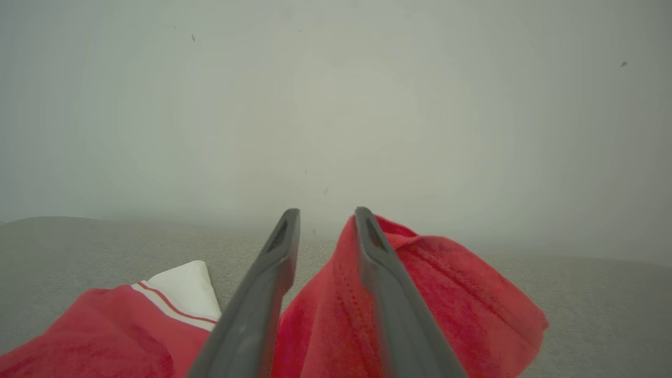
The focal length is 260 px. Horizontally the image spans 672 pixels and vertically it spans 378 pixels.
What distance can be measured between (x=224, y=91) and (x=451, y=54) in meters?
0.341

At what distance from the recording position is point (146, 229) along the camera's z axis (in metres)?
0.368

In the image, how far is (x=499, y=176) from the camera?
387mm

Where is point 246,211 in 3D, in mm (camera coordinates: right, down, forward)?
(-180, 6, 506)

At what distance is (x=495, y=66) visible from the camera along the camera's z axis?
1.076 feet

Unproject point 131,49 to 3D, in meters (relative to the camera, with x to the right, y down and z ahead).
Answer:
(-0.342, -0.264, 0.407)

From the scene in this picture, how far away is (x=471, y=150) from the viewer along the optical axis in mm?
379

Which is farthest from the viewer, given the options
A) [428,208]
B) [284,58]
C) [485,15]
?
[428,208]

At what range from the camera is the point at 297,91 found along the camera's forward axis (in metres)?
0.390

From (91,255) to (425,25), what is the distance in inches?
20.26

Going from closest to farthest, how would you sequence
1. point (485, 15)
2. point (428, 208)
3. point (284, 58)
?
point (485, 15)
point (284, 58)
point (428, 208)

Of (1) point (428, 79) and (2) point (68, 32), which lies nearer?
(1) point (428, 79)

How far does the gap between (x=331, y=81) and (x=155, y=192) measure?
0.431m

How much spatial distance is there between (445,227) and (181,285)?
394 mm

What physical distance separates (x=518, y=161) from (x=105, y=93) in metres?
0.710

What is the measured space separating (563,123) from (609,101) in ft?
0.190

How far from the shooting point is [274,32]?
1.184 ft

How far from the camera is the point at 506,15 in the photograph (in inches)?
11.90

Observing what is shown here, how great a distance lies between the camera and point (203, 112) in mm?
431

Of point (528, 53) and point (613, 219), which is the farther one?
point (613, 219)

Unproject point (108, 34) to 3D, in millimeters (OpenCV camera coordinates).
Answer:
(-382, -288, 402)

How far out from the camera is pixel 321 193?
45.9cm

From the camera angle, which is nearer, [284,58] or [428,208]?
[284,58]
